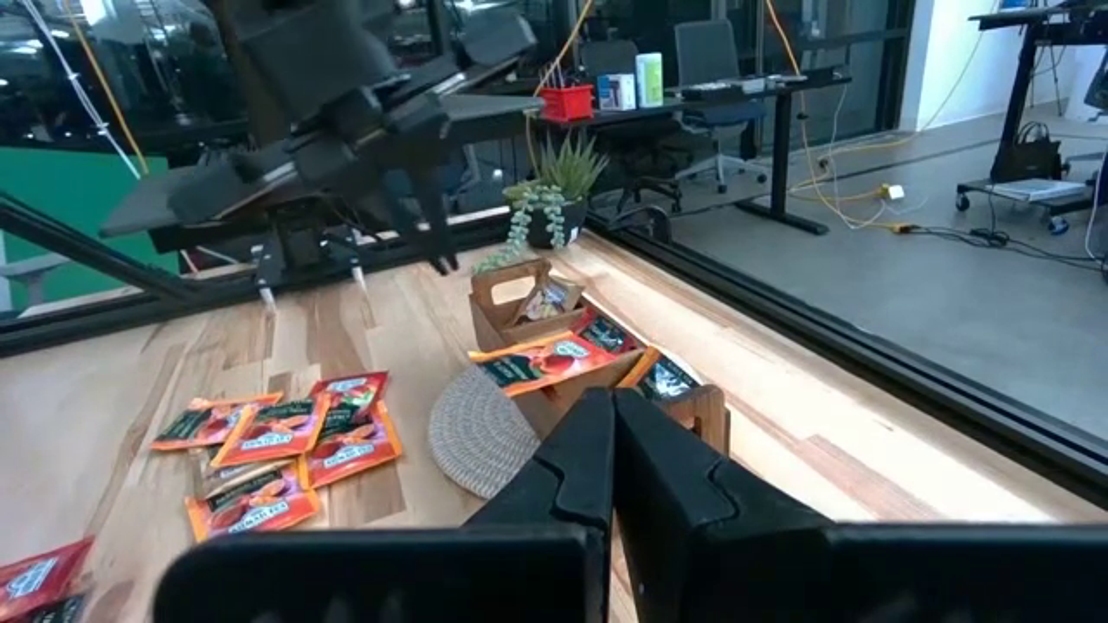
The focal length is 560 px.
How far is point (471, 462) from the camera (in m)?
0.354
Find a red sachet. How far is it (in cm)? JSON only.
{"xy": [37, 578], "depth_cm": 30.4}
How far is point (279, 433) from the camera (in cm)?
40.2
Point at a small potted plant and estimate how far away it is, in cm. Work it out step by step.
Position in the image: (547, 201)
Opposite edges: (505, 194), (580, 224)
Size in the image = sqrt((580 - 505)^2 + (224 - 194)^2) = 81 px
True size: about 10.4 cm
Depth = focal length * true size / size in the image = 560 * 10.4 / 81 = 71.9 cm
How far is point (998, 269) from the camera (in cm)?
246.0
